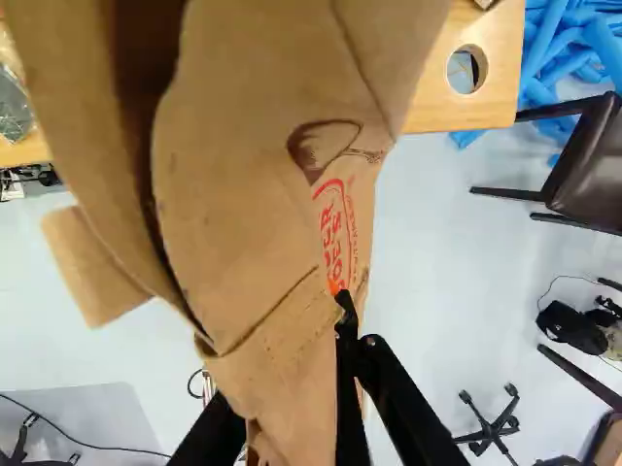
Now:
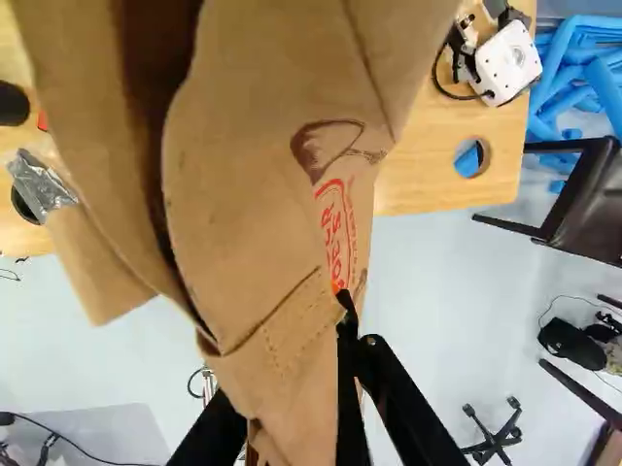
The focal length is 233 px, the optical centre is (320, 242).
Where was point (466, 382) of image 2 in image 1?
[462, 366]
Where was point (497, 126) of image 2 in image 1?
[491, 35]
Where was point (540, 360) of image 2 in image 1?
[539, 346]
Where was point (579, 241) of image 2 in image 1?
[580, 205]
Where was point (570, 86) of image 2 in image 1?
[568, 51]
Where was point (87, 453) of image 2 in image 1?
[69, 436]
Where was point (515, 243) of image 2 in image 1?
[514, 218]
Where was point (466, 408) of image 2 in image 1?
[462, 394]
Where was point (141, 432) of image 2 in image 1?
[124, 414]
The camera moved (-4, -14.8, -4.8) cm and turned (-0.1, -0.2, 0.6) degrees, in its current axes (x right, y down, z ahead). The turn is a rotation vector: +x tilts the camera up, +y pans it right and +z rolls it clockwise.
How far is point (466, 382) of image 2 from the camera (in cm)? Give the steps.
Match in image 1: (462, 366)
Lens distortion: small
Corrected for the turn = (462, 366) rotated by (0.1, 0.2, -0.6) degrees = (464, 364)
Shift in y = 364 - 382 = -18 px
Pixels from centre = 364 - 242 = 122 px
Depth = (focal length * move down - pixels from centre * move ahead) / shift = (233 * (-14.8) - 122 * (-4.8)) / (-18) = (-3448.4 - (-585.6)) / (-18) = -2862.8 / (-18) = 159.0 cm
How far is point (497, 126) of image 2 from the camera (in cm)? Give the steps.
Match in image 1: (491, 35)
Lens distortion: too large to triangulate
Estimated depth ≈ 45.1 cm
